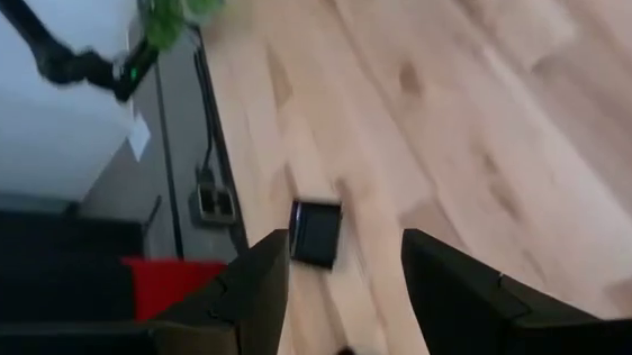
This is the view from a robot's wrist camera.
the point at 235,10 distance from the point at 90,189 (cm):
379.5
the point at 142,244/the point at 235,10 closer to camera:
point at 235,10
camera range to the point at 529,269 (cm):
23.1
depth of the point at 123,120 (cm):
316.8
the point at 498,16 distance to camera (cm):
27.7
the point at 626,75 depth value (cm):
21.7
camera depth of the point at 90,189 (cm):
365.8
